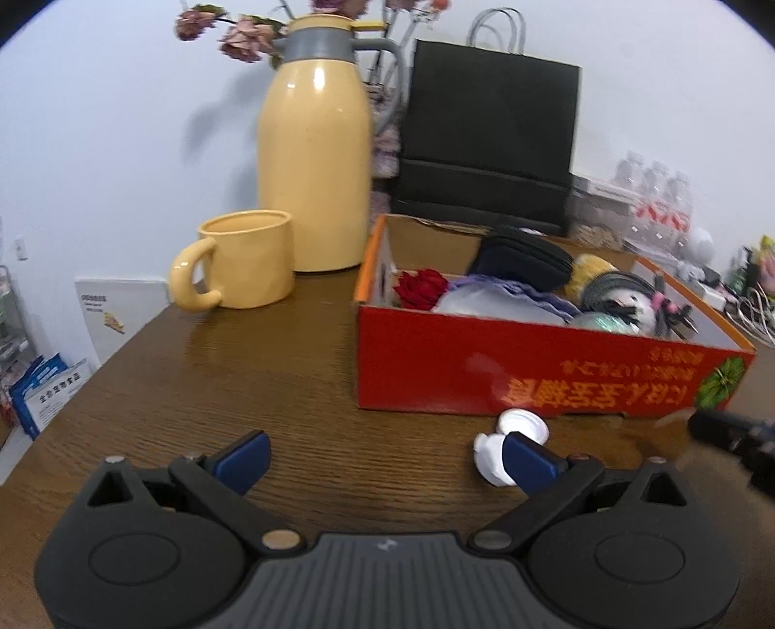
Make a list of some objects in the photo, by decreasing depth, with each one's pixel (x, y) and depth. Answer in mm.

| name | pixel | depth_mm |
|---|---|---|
| clear plastic bottle | [651, 227] | 503 |
| clear plastic bottle | [629, 172] | 480 |
| clear plastic container | [599, 213] | 452 |
| yellow thermos jug | [316, 131] | 316 |
| red rose | [422, 291] | 302 |
| yellow mug | [246, 257] | 292 |
| black zippered pouch | [507, 252] | 228 |
| white round plastic object | [526, 423] | 196 |
| red cardboard box | [408, 360] | 191 |
| white round plastic object | [488, 449] | 175 |

